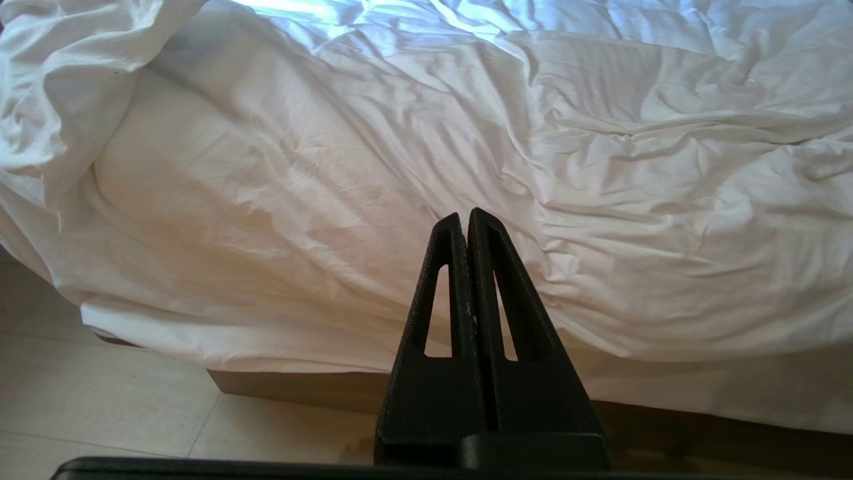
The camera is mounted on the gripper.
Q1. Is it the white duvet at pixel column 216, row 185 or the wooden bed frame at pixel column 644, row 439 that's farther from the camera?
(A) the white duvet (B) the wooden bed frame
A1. B

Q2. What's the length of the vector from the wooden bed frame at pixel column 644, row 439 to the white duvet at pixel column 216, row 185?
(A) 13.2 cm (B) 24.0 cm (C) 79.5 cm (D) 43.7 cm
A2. C

